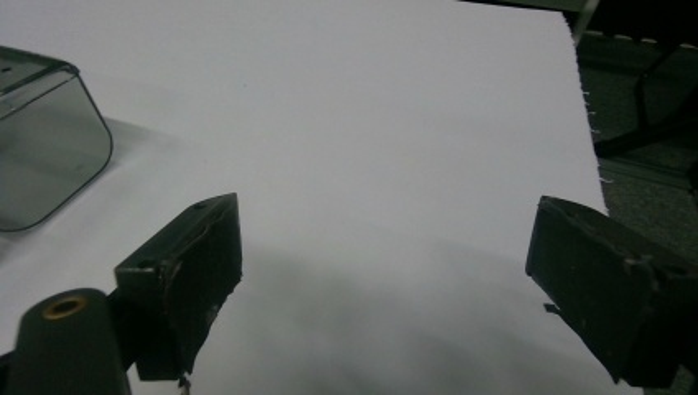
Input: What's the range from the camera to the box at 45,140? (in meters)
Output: around 0.14 meters
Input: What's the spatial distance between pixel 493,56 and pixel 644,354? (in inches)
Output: around 10 inches
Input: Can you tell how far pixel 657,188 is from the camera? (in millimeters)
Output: around 1076 millimeters
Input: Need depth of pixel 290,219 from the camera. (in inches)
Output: around 6 inches
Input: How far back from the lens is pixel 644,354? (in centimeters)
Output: around 6 centimeters
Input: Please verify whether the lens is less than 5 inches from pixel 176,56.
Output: no
